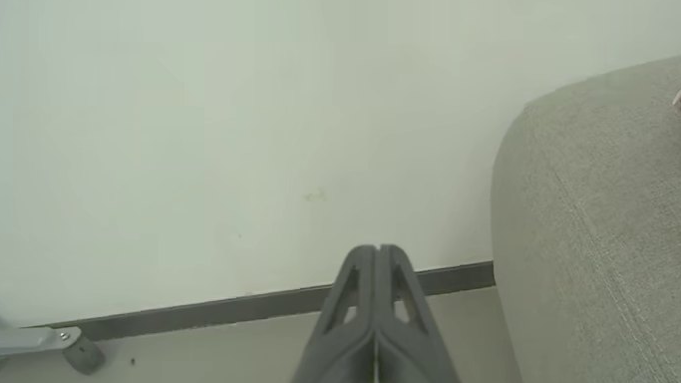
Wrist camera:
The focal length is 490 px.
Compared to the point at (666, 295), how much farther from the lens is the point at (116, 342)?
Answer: 62.8 centimetres
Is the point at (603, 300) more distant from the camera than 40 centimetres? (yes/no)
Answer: no
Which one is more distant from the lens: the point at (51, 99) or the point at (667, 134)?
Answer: the point at (51, 99)
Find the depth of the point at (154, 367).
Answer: 78.6 centimetres
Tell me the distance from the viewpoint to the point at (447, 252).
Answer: 70.3 centimetres
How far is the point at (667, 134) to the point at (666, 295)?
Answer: 15.0 centimetres
